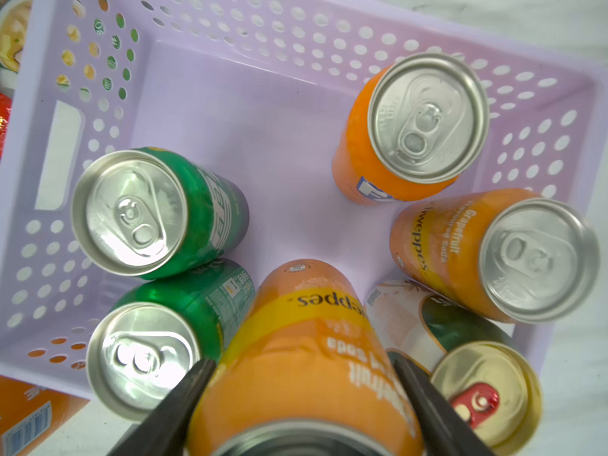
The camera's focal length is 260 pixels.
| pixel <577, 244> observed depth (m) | 0.11 |
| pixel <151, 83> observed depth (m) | 0.23 |
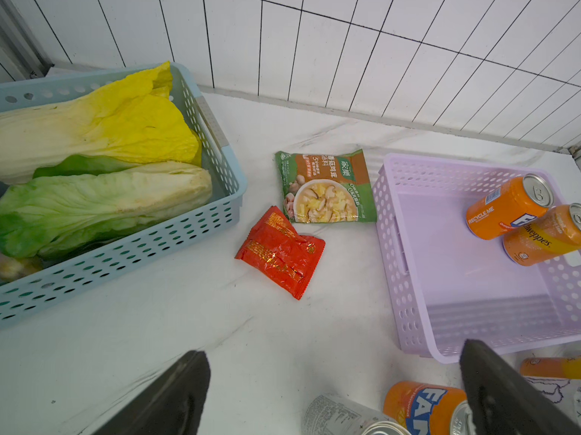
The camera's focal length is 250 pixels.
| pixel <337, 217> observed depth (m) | 0.37 |
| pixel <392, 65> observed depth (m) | 0.43 |
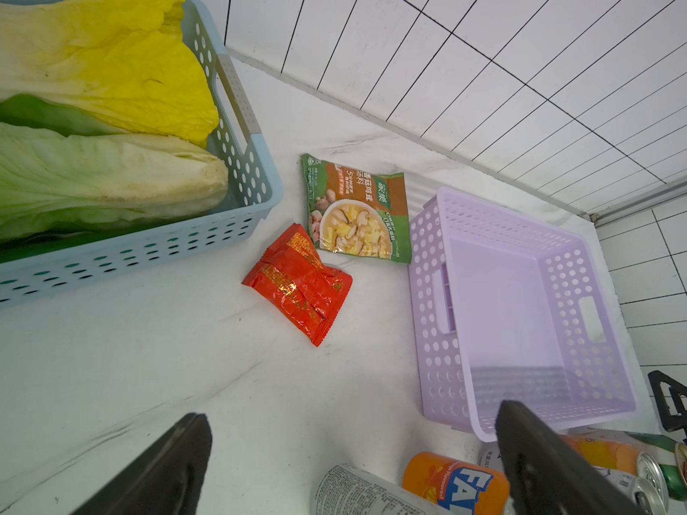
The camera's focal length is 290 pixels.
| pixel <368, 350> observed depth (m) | 0.33 |
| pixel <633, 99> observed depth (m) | 0.47 |
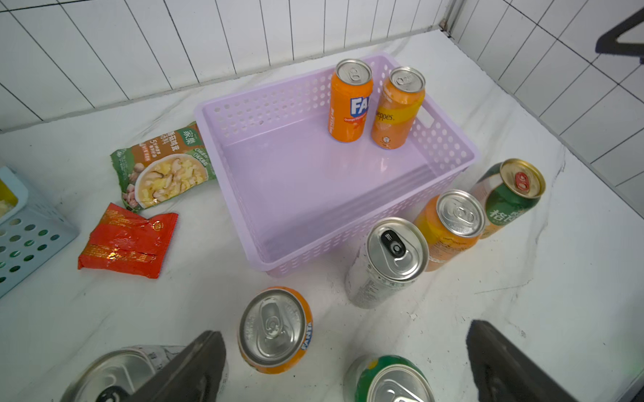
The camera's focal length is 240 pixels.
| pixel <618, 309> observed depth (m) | 0.33 |
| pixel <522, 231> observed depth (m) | 0.37 |
